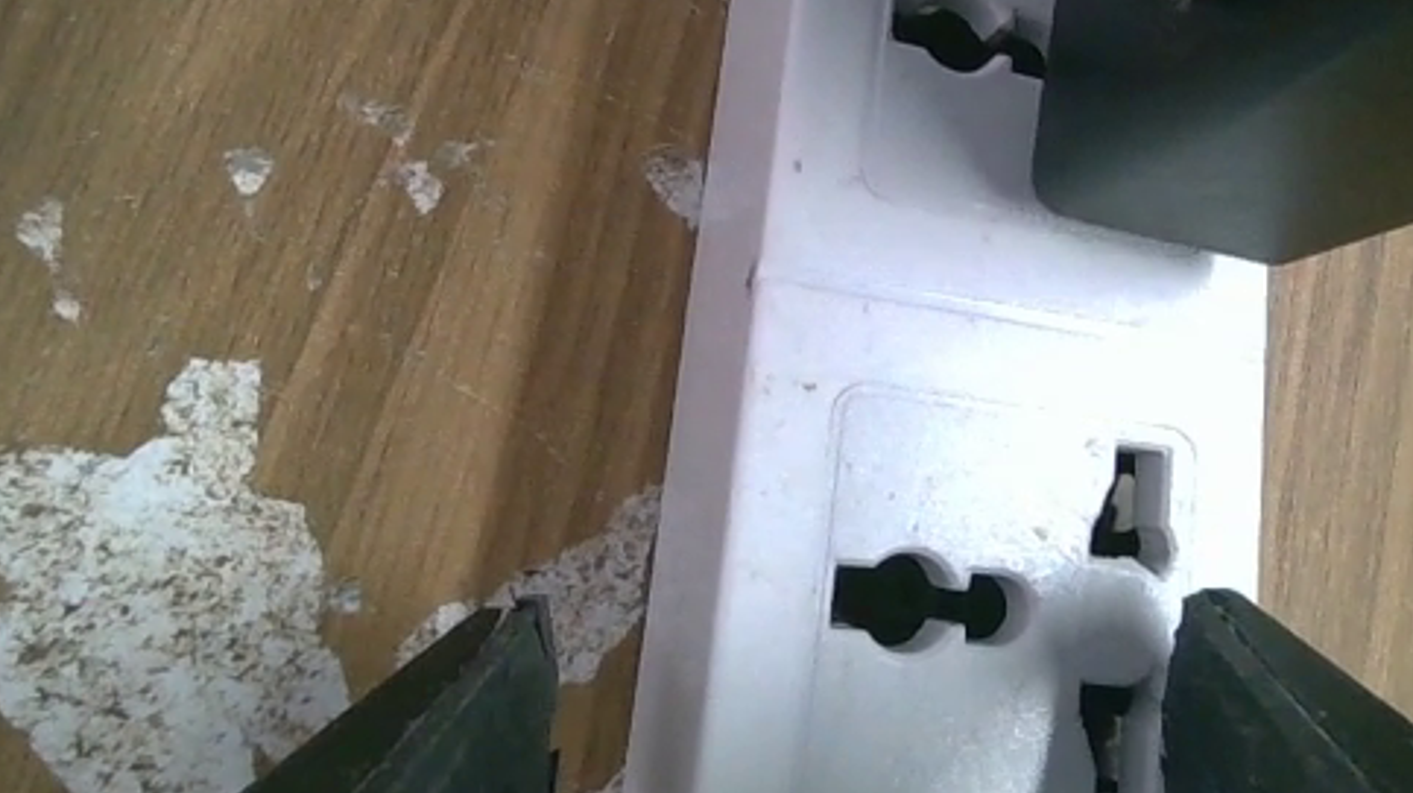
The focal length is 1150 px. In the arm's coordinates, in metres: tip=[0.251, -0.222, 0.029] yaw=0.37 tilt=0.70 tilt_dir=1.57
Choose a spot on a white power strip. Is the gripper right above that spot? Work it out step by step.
White power strip: at (928, 364)
Going straight down, the gripper lands at: (853, 678)
Offset right in the picture ~ 0.004 m
Offset up in the picture ~ 0.025 m
Picture right, in the arm's axes = (cos(yaw), sin(yaw)) = (cos(0.37), sin(0.37)) = (0.932, 0.362)
Picture up, in the arm's axes = (-sin(yaw), cos(yaw)) = (-0.362, 0.932)
Move = offset right * picture right + offset up * picture up = 0.004 * (0.932, 0.362) + 0.025 * (-0.362, 0.932) = (-0.005, 0.025) m
Goal = tip + move = (0.251, -0.222) + (-0.005, 0.025) = (0.246, -0.197) m
Length of the move = sqrt((-0.005)**2 + 0.025**2) = 0.025 m
Lined up (within 0.02 m)? 0.025 >= 0.02, so no
